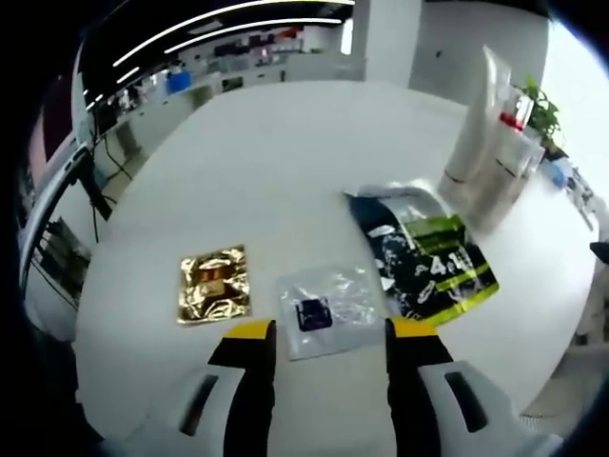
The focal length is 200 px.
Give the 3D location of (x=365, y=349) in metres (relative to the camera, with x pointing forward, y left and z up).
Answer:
(0.115, -0.027, -0.076)

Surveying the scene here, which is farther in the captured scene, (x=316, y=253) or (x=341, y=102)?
(x=341, y=102)

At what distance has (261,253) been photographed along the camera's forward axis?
160 mm

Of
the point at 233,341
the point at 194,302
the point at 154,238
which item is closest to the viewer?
the point at 233,341

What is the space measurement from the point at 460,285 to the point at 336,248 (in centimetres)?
11.3

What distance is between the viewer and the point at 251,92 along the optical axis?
0.589 metres

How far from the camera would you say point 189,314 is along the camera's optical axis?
0.122m

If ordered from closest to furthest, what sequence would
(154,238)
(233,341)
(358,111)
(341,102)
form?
1. (233,341)
2. (154,238)
3. (358,111)
4. (341,102)

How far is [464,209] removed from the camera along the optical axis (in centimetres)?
19.4

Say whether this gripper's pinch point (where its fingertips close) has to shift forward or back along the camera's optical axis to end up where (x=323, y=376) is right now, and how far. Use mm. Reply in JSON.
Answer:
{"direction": "back", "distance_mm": 20}

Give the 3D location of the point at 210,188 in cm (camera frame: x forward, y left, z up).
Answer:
(21.4, 13.8, 5.5)

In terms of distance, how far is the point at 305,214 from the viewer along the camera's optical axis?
18.8 centimetres

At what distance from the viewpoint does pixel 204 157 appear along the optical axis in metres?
0.266

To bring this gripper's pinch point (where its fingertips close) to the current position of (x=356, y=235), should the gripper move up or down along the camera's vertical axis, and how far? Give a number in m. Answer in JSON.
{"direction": "up", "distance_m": 0.049}

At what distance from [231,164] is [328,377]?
27.0 cm

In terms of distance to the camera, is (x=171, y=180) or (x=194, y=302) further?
(x=171, y=180)

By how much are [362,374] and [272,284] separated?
0.090 meters

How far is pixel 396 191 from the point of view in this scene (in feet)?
0.692

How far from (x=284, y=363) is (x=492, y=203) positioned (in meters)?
0.234

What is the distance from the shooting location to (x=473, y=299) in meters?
0.132

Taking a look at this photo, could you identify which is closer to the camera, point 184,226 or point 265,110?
point 184,226

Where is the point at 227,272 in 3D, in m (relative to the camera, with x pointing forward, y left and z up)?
(0.147, 0.077, -0.031)

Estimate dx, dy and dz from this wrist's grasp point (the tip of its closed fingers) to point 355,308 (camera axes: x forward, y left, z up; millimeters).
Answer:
(9, -24, -2)

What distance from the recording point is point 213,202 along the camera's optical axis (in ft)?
0.650

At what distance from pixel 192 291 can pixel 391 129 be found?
0.406 m

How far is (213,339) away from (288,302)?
64 mm

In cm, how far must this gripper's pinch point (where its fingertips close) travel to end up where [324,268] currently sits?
3.8
